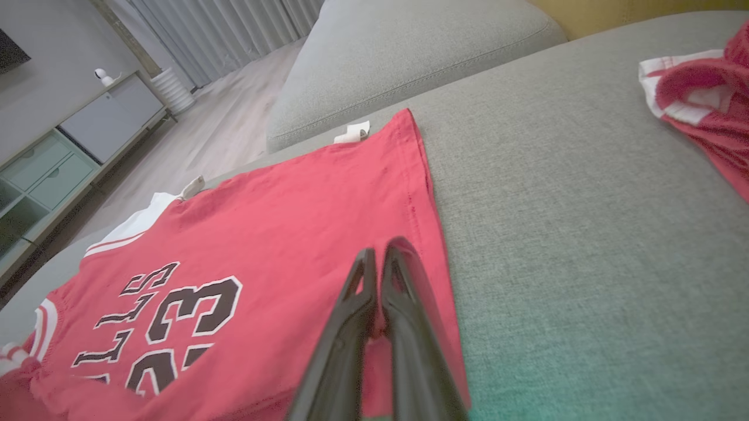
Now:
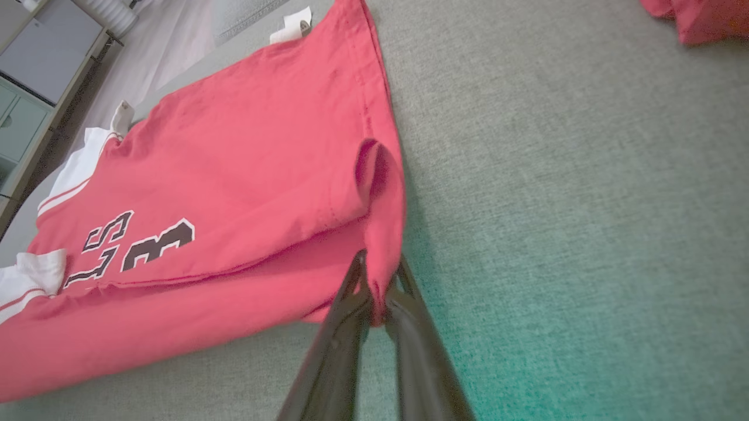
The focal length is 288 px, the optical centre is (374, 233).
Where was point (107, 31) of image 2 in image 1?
[166, 109]
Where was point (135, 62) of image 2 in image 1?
[184, 138]
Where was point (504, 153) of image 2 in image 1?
[620, 349]
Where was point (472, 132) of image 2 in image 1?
[575, 313]
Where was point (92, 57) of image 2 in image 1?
[147, 128]
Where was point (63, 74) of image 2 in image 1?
[117, 139]
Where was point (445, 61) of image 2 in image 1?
[528, 221]
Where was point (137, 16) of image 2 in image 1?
[195, 100]
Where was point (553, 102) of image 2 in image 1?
[667, 293]
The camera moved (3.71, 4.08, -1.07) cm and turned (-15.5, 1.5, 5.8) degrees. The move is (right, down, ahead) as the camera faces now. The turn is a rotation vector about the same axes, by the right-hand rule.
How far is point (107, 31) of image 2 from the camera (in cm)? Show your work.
In image 1: (166, 109)
Lens distortion: too large to triangulate
Depth by eye ≈ 221.3 cm
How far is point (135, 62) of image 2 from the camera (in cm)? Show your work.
In image 1: (184, 138)
Lens distortion: too large to triangulate
Depth by eye ≈ 187.0 cm
